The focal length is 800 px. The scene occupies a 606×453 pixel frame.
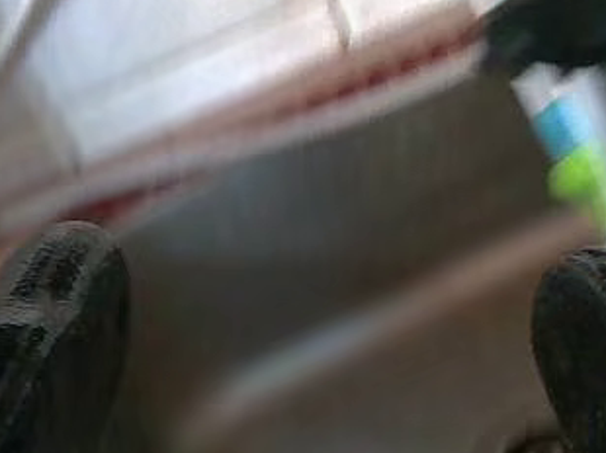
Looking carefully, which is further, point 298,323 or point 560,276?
point 298,323

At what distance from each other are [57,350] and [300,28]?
0.47 m

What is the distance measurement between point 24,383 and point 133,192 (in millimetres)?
383

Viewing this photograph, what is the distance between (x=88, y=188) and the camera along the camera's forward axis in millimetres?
444

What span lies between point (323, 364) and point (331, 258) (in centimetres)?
6.7

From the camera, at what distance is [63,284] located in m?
0.08

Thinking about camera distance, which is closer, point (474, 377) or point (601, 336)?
point (601, 336)

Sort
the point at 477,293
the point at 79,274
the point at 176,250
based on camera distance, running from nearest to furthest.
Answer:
the point at 79,274 < the point at 176,250 < the point at 477,293

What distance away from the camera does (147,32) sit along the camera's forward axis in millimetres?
491

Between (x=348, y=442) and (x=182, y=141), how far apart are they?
20.3cm

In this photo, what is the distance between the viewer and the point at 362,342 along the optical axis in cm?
49.0

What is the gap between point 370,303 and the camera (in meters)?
0.49

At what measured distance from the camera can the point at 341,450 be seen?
1.447 feet

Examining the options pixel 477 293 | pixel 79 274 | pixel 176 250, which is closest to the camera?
pixel 79 274

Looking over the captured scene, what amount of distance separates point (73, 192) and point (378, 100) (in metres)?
0.18

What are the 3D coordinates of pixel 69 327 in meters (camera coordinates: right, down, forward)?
(-0.022, 0.010, 0.075)

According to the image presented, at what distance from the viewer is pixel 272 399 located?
476 mm

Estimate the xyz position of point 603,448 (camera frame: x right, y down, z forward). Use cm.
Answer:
(3.3, 2.4, 8.7)

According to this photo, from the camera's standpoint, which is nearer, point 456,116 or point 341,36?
point 456,116

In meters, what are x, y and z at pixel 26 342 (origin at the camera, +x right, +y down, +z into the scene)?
(-0.025, 0.011, 0.071)

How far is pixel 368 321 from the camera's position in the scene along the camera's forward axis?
1.616 feet

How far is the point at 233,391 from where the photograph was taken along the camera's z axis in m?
0.47

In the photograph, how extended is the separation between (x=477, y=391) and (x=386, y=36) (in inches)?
9.18
